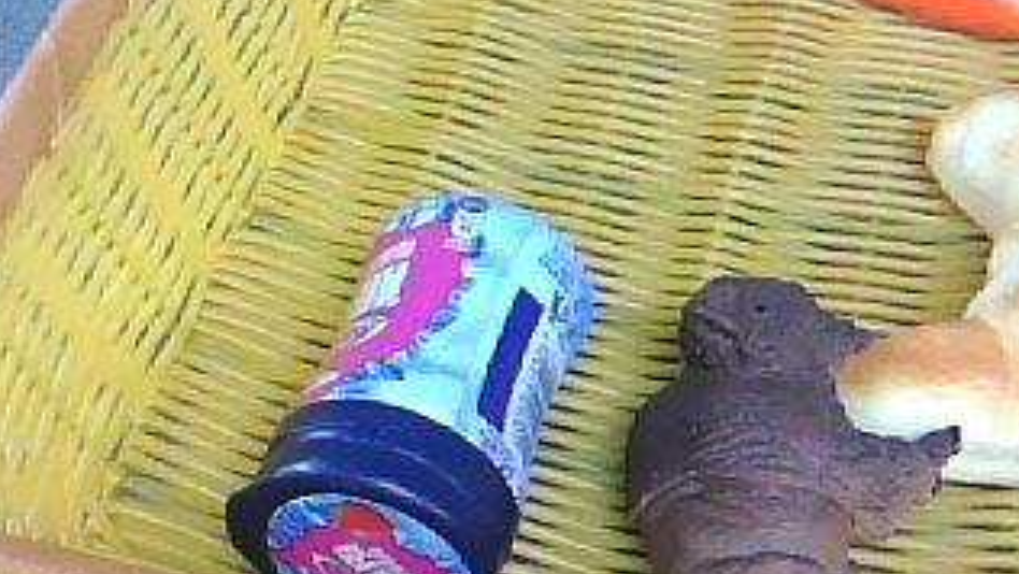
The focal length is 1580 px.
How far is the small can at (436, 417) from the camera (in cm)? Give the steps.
Real size: about 4.2 cm
Edges: (330, 358), (530, 470)
Apparent size = sqrt((530 - 330)^2 + (470 - 358)^2) = 229 px
Depth = focal length * real size / apparent size = 1580 * 4.2 / 229 = 29.0 cm
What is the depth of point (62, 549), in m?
0.236
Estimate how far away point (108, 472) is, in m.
0.315
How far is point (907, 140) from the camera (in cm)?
39.8
